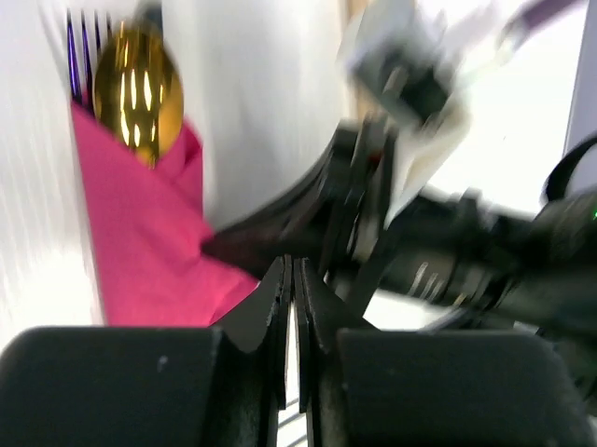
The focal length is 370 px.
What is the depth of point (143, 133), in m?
0.19
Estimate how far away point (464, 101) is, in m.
0.12
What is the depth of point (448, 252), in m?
0.16
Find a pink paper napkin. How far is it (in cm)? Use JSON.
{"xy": [156, 278], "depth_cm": 21.7}
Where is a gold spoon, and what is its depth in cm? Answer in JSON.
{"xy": [137, 88], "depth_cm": 18.1}
